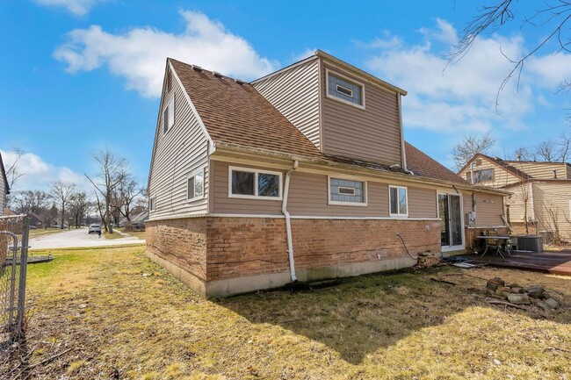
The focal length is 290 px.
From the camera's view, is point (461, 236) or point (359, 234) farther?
point (461, 236)

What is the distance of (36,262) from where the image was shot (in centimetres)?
1105

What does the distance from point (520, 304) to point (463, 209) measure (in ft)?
25.9

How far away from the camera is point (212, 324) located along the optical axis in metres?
4.69

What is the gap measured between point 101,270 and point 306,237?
271 inches

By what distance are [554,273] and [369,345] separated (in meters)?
8.09

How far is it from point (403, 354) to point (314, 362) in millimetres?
1179

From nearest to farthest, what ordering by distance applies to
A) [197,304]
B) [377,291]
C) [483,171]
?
[197,304] < [377,291] < [483,171]

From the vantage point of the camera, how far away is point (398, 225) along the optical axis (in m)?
9.69

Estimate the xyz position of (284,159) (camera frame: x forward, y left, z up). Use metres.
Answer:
(6.79, 0.03, 0.72)

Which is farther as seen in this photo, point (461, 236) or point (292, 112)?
point (461, 236)

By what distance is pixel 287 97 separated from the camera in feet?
33.1

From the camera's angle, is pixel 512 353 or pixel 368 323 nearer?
pixel 512 353

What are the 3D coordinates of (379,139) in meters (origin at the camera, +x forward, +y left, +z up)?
(10.14, -3.32, 1.79)

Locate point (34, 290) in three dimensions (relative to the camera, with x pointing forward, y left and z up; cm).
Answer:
(680, 591, -236)

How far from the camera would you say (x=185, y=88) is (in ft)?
27.3

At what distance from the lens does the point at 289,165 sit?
7.07m

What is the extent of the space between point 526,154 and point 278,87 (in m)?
33.3

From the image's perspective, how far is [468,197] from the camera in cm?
1309

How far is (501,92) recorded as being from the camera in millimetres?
3334

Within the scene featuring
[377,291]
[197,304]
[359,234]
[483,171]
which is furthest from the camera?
[483,171]

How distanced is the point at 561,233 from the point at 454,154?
46.6ft

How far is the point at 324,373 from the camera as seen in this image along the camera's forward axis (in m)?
3.23
